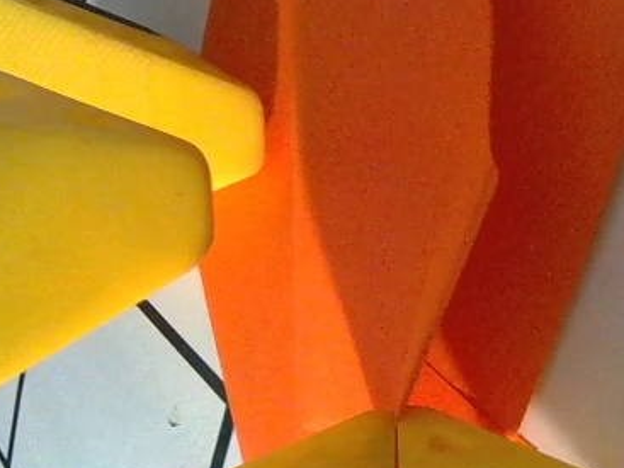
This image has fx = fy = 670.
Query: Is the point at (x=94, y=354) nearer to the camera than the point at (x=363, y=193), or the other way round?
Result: the point at (x=363, y=193)
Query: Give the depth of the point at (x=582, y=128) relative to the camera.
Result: 8.1 centimeters
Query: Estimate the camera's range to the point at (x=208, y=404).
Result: 15.0 centimeters
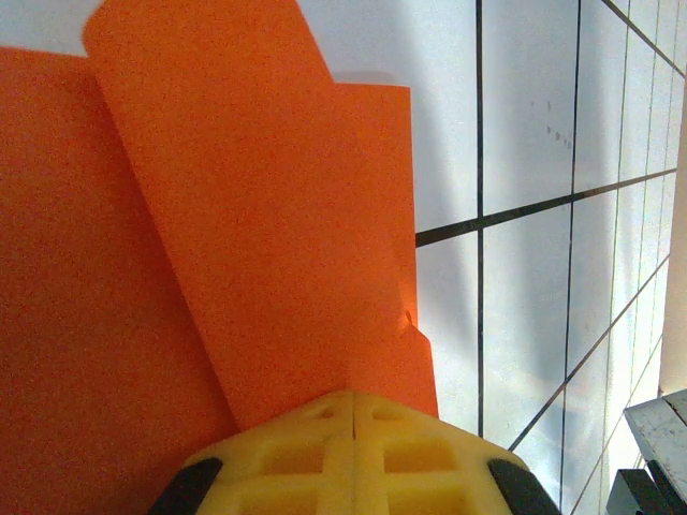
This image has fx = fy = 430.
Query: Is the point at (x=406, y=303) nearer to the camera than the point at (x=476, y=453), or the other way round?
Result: the point at (x=476, y=453)
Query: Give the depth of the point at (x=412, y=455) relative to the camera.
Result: 7.3 centimeters
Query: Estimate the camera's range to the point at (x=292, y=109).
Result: 7.5 centimeters
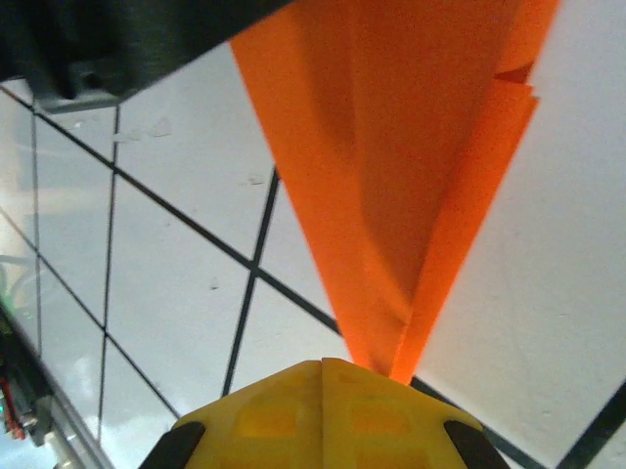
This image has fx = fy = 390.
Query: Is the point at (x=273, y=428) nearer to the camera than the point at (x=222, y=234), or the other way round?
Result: the point at (x=273, y=428)
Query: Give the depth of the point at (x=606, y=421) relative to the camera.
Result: 7.8 centimeters
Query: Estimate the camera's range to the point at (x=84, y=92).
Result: 7.2 centimeters
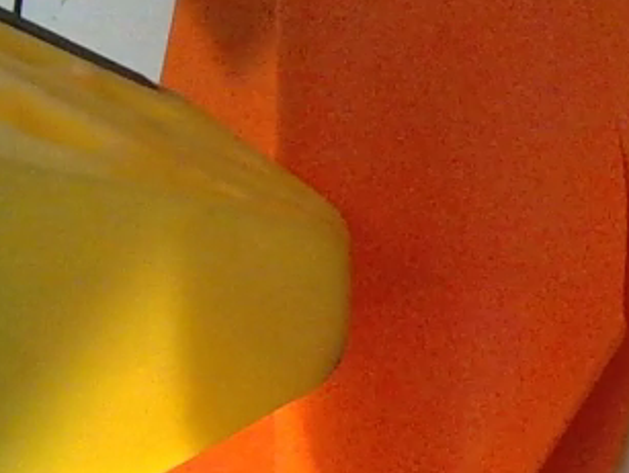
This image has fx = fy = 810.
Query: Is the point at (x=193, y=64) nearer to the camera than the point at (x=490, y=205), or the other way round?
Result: the point at (x=490, y=205)
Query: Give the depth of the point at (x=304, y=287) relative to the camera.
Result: 7.4 centimeters
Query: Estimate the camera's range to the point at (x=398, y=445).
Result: 9.3 centimeters
